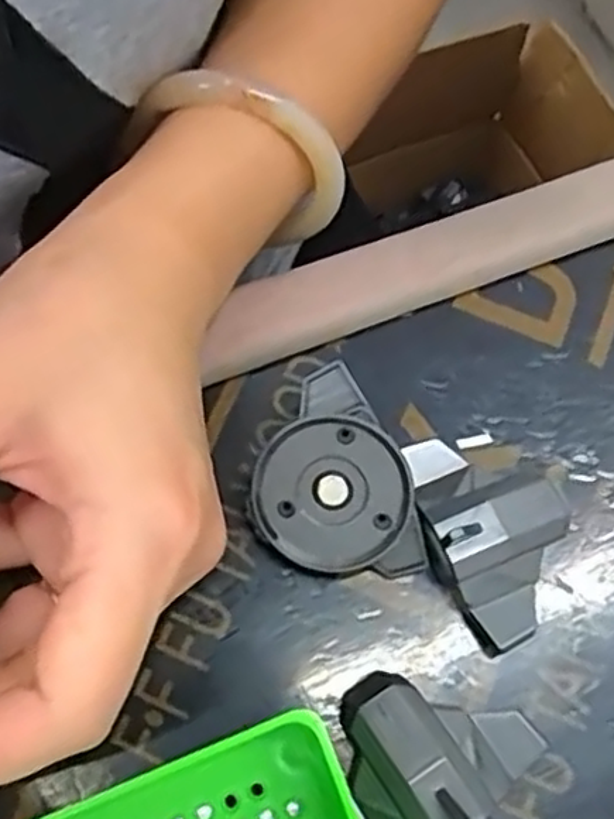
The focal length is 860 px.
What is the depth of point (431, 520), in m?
0.219
